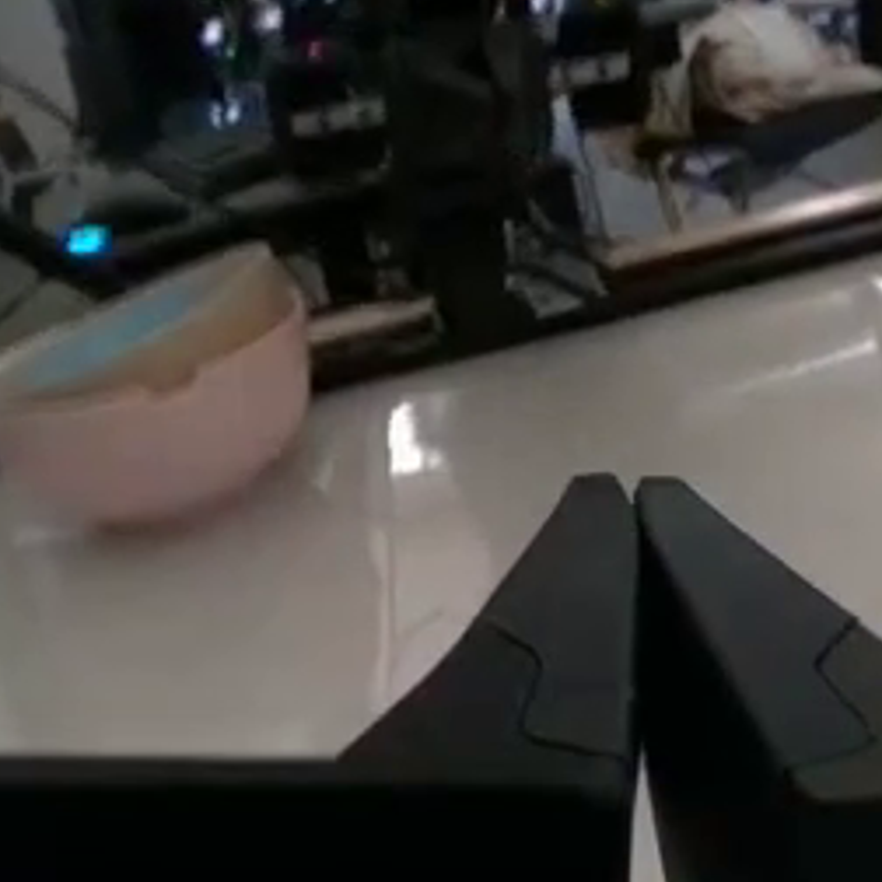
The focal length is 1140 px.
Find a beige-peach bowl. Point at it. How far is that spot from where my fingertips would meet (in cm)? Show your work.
Where the fingertips would meet: at (618, 521), depth ≈ 10.9 cm
Beige-peach bowl: at (141, 404), depth ≈ 53.9 cm
Forward = object depth - fingertip depth = 53.9 - 10.9 = 43.0 cm
Right of the fingertips ≈ -18.4 cm
Down from the fingertips ≈ 1.8 cm
Straight-line distance = √(forward² + right² + down²) = √(43.0² + (-18.4)² + 1.8²) = 46.8 cm
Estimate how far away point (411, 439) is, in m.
0.638
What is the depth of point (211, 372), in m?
0.555
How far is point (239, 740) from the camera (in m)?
0.409
